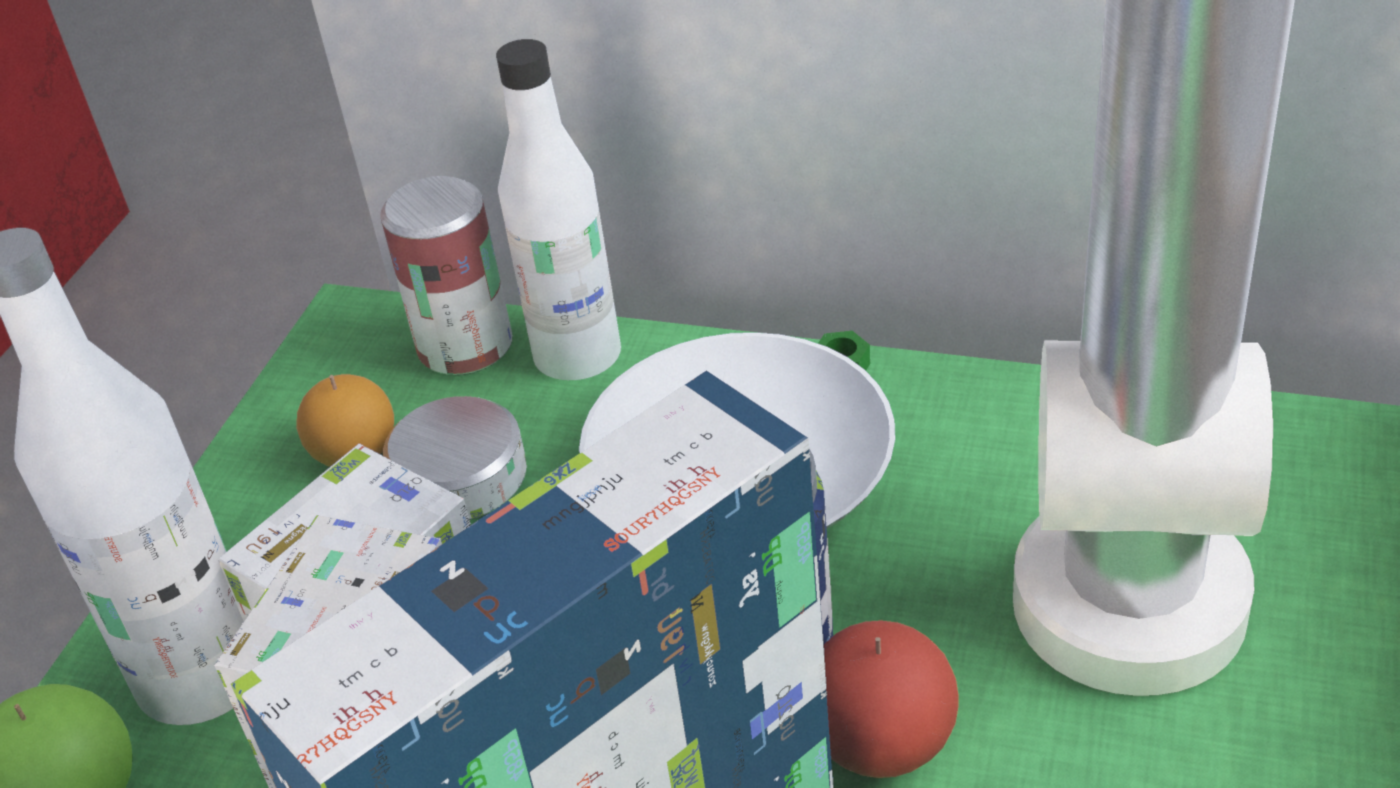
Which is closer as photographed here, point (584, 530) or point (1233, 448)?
point (584, 530)

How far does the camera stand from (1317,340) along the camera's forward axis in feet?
3.72

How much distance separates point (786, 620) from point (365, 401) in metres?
0.46

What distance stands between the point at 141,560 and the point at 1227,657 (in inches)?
22.14

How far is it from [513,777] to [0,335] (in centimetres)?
208.7

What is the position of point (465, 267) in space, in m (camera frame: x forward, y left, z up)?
(1.073, 0.150, 0.081)

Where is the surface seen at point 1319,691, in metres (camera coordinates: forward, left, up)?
(0.875, -0.323, -0.155)

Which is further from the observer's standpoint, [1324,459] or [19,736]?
[1324,459]

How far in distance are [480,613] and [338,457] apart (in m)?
0.50

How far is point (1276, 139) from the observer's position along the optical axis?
3.417 feet

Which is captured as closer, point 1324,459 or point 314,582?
point 314,582

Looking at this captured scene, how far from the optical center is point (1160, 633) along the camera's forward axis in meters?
0.87

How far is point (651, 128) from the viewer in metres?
1.17

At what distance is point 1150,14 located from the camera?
655 millimetres

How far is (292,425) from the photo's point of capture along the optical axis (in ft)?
3.64

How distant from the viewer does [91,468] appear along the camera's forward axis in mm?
804

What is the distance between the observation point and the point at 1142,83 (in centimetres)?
67.6

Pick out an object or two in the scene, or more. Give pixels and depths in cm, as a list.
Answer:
- can (447, 274): 107.0 cm
